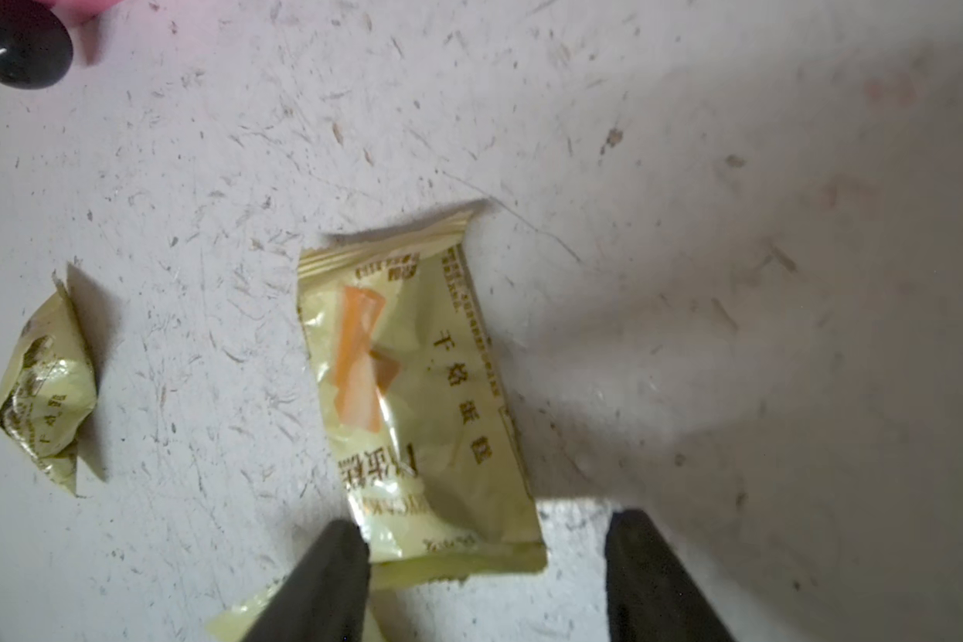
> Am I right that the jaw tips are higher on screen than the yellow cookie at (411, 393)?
no
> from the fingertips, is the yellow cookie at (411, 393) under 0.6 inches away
no
